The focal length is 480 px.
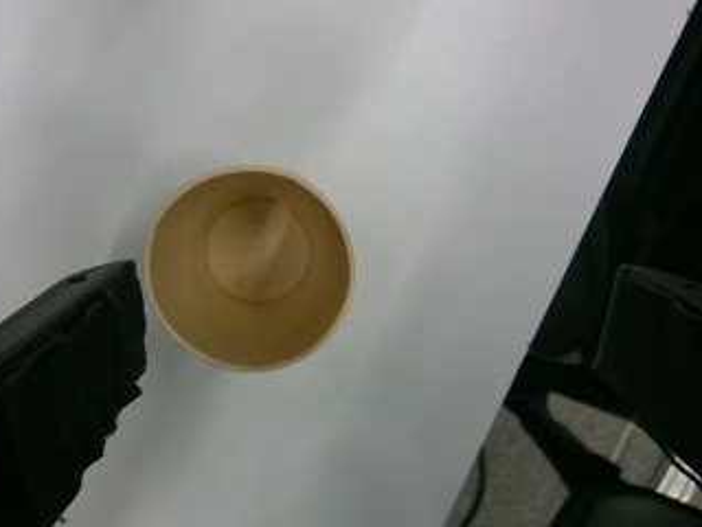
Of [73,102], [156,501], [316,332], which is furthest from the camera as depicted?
[156,501]

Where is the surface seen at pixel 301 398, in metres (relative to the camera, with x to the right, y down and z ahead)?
(-0.027, 0.074, 0.260)

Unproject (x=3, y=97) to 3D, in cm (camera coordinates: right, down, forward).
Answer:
(-16.6, -7.9, 21.7)

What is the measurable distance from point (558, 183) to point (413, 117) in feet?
0.29

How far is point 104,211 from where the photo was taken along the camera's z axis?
0.23m

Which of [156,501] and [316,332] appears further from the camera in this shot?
[156,501]

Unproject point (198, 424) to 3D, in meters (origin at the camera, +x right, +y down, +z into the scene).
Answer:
(-0.083, 0.087, 0.253)

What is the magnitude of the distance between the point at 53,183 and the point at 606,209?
30.5 centimetres

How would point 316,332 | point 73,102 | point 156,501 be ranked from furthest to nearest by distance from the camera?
1. point 156,501
2. point 73,102
3. point 316,332

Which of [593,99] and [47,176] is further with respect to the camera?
[593,99]

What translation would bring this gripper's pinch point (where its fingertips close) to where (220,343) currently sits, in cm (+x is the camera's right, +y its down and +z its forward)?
(-5.5, 2.4, 7.1)

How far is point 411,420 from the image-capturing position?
271mm

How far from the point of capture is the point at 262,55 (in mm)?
234

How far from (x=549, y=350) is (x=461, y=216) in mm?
147

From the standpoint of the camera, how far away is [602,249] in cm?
30.1

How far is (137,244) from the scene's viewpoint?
236 mm

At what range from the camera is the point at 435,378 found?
0.27 metres

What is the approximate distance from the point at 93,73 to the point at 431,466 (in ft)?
0.90

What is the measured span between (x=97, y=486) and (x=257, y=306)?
13.4 centimetres

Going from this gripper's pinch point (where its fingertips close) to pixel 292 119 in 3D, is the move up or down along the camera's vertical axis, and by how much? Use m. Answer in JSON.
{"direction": "up", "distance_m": 0.080}

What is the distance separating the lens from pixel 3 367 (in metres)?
0.06

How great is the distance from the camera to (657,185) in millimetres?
276

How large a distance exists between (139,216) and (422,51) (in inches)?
6.55

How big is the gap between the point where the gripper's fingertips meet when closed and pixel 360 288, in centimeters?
14.3

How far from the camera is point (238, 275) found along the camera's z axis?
0.24m

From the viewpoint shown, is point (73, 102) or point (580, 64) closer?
point (73, 102)

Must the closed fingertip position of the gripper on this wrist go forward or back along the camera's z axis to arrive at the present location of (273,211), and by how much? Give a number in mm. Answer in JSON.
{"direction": "forward", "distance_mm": 125}
